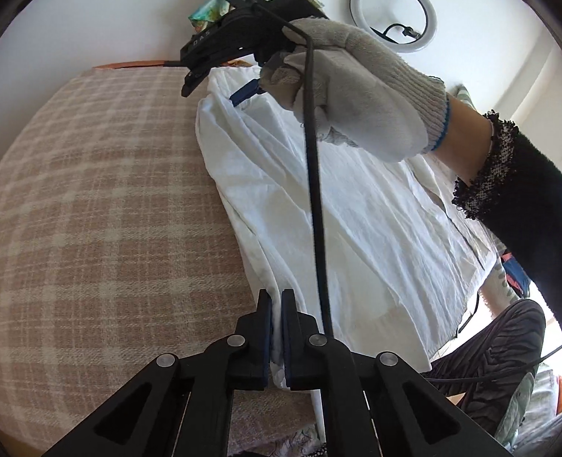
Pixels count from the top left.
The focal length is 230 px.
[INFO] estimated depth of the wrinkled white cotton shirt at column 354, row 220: 21.8 centimeters
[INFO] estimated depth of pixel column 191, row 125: 22.4 centimeters
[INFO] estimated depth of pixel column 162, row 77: 29.2 centimeters
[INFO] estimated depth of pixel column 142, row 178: 15.7 centimeters
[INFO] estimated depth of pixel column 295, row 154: 22.5 centimeters
